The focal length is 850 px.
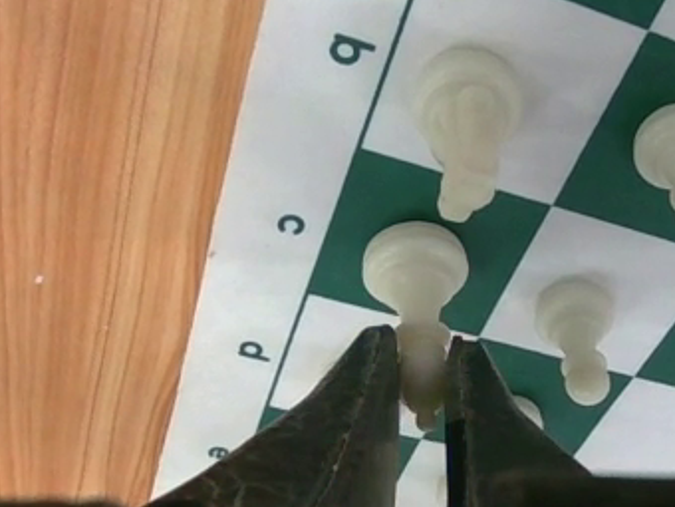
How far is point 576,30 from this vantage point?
0.429ft

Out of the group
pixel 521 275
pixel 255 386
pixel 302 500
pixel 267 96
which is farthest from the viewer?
pixel 255 386

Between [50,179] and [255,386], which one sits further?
[255,386]

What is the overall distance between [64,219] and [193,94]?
0.039 m

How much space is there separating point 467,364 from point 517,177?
1.67 inches

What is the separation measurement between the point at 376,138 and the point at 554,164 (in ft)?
0.104

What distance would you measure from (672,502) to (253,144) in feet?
0.412

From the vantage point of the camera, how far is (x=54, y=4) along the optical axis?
0.139 meters

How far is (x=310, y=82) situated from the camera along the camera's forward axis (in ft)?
0.467

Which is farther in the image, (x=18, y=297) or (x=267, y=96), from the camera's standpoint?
(x=18, y=297)

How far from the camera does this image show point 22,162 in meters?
0.160

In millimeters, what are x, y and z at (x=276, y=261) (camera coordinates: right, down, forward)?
(-11, 2, 169)

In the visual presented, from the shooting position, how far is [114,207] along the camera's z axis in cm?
16.5

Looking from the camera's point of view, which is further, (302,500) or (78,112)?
(78,112)

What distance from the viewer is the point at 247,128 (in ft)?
0.490

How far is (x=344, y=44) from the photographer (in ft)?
0.449

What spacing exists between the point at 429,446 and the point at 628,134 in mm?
93

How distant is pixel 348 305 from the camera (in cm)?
17.5

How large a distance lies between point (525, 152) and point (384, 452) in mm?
56

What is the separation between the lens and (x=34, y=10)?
140 millimetres

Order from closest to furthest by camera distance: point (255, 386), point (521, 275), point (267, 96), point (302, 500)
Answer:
point (302, 500), point (267, 96), point (521, 275), point (255, 386)

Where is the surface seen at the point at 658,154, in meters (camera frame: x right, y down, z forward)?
(0.055, -0.017, 0.139)

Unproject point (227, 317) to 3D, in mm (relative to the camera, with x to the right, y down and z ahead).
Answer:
(-22, 13, 180)
